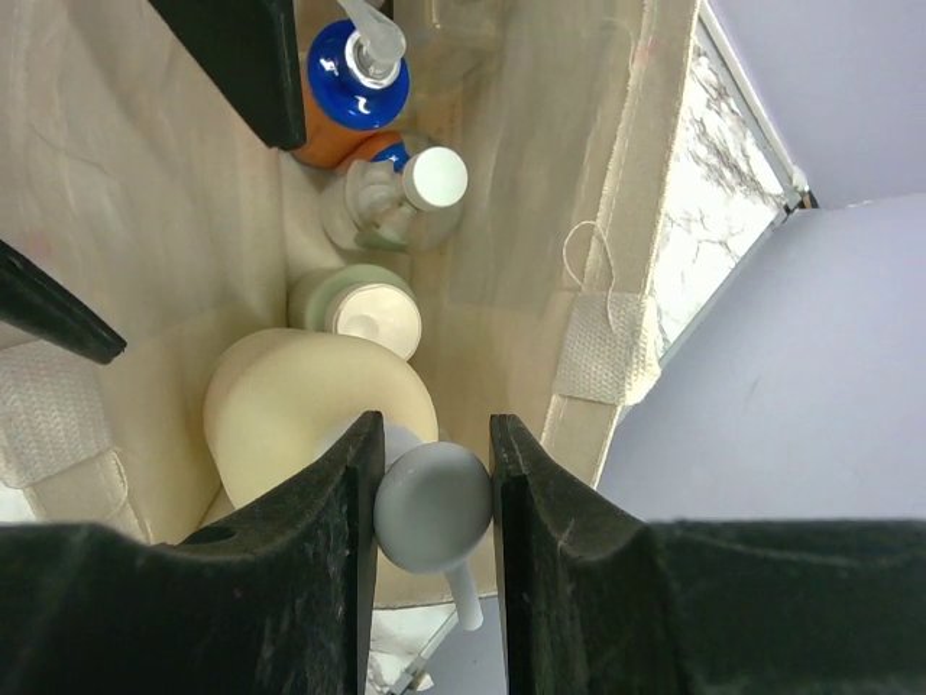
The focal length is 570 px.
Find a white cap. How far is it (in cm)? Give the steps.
Pixel: (436, 177)
Opposite edges: (403, 186), (466, 170)
Size in pixels = √((466 - 403)² + (186 - 170)²) = 65 px
True size ≈ 3.4 cm
Distance = focal length × true size / size in pixels = 570 × 3.4 / 65 = 29.8 cm
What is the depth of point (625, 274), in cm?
19.5
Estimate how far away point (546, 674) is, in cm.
6.7
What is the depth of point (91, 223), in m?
0.201
